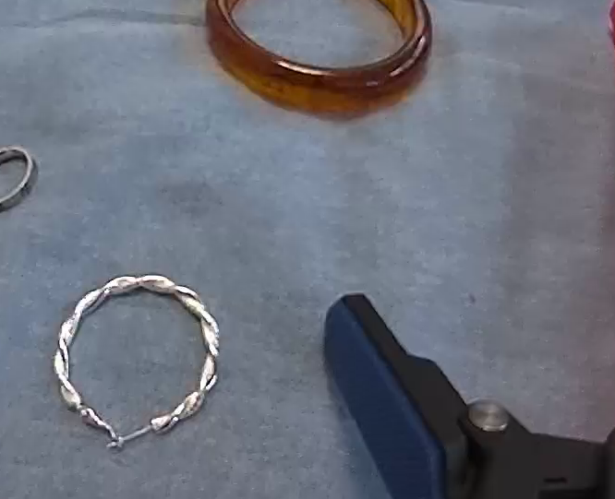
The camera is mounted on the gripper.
Query: depth check: the surface at (x=64, y=477) beyond the surface at (x=119, y=85)? Write 1 for yes and 0 for no.
Result: 0
Query: depth check: the surface at (x=212, y=273) beyond the surface at (x=435, y=110)? Write 1 for yes and 0 for no.
Result: 0
Query: How far does the camera sit from the surface at (x=598, y=327)?
Result: 5.6 inches
Query: What's the camera's distance to the surface at (x=383, y=297)?
Result: 5.5 inches
